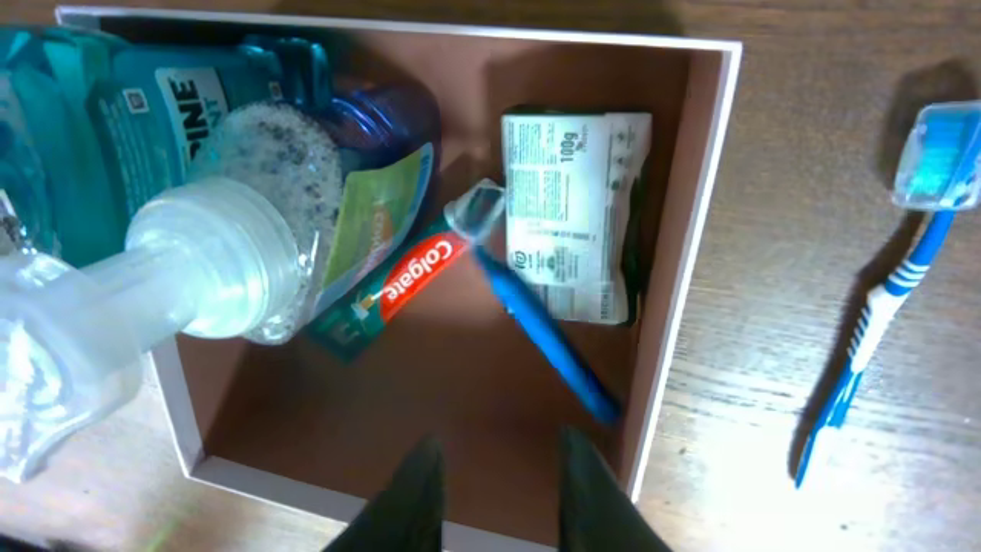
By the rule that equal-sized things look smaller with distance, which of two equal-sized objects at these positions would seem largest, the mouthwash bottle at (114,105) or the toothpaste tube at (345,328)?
the mouthwash bottle

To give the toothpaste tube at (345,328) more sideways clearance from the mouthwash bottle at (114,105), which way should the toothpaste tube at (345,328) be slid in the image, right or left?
right

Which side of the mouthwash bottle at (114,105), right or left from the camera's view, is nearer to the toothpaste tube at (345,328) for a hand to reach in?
right

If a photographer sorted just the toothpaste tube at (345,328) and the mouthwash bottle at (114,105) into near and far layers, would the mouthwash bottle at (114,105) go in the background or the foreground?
the foreground

